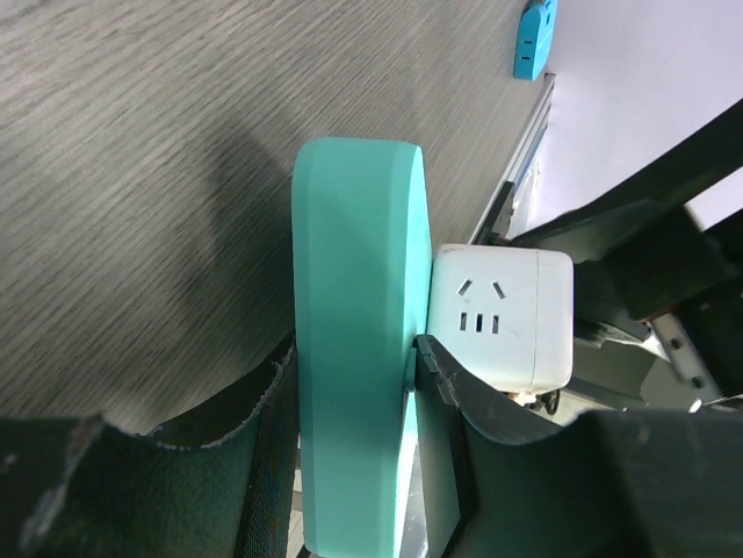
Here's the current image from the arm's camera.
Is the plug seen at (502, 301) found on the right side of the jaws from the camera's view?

Yes

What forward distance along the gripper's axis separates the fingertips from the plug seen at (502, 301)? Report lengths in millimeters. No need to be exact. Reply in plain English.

29 mm forward.

